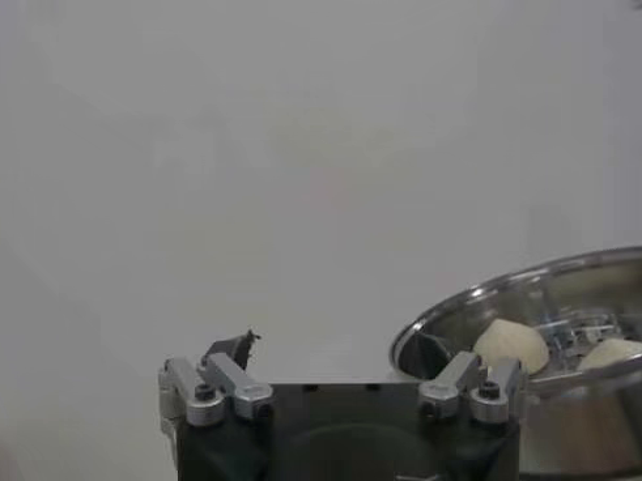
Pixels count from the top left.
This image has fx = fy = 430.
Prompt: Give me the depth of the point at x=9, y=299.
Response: 62.6 centimeters

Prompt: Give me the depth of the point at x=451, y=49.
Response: 69.3 centimeters

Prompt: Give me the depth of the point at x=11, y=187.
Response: 62.0 centimeters

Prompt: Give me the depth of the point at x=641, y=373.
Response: 26.0 centimeters

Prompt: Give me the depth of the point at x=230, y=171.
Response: 65.8 centimeters

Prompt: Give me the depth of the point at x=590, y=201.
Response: 73.9 centimeters

